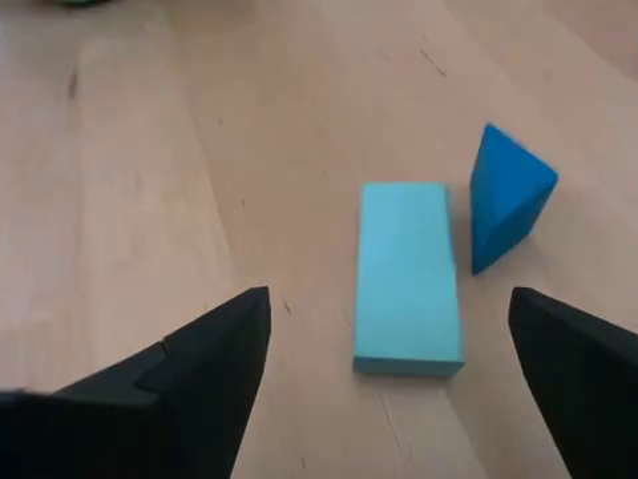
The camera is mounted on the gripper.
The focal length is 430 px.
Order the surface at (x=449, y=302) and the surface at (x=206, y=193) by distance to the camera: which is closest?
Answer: The surface at (x=449, y=302).
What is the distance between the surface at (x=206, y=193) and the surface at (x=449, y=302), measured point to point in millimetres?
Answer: approx 100 mm
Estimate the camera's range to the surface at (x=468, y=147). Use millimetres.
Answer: Depth: 170 mm.
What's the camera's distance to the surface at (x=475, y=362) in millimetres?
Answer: It's roughly 122 mm from the lens.
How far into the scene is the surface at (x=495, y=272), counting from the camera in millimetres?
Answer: I'd estimate 138 mm.
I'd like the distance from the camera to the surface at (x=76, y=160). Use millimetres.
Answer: Close to 185 mm.
